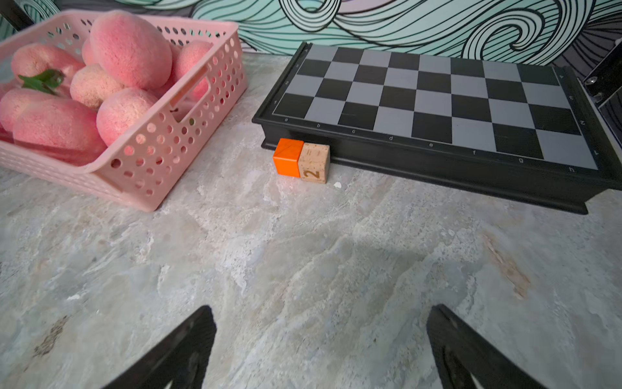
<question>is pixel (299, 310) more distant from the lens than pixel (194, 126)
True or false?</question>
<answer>False.</answer>
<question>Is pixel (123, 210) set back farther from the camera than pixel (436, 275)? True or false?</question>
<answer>True.</answer>
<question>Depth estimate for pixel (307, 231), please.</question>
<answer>22.2 cm.</answer>
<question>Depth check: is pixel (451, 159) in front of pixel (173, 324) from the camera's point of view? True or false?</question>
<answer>False.</answer>
